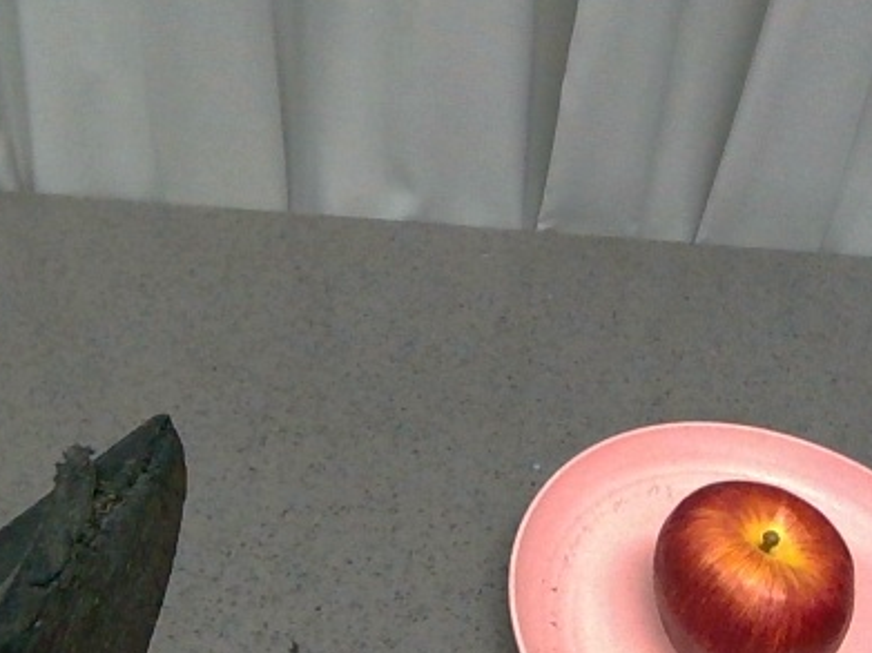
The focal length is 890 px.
If this image were split down the middle into two tiles, which tile would hold the apple, left or right? -> right
For the apple to come early in a sideways sweep across the picture, which side should the sweep start on, right or left? -> right
